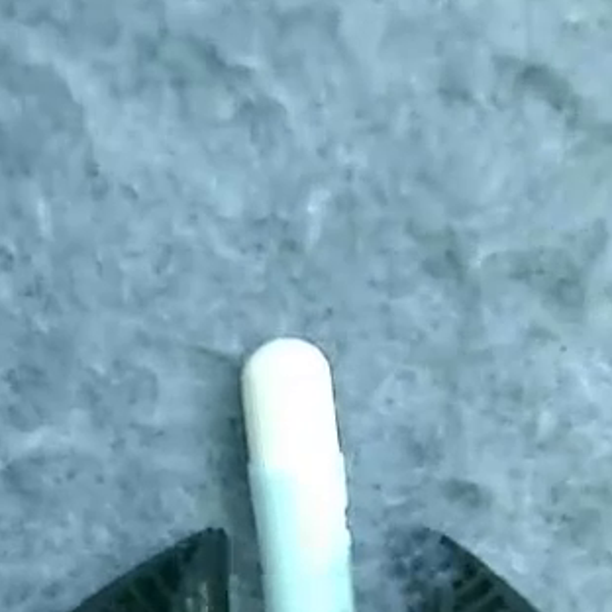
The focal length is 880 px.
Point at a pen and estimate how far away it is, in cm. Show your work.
Pixel: (299, 483)
Endpoints: (265, 602), (351, 595)
Span in pixels = sqrt((351 - 265)^2 + (602 - 595)^2) = 86 px
Actual span: about 1.1 cm
Distance from the camera = focal length * actual span / span in pixels = 880 * 1.1 / 86 = 11.3 cm
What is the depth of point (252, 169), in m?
0.110
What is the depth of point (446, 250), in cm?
11.2
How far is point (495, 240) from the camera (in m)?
0.112
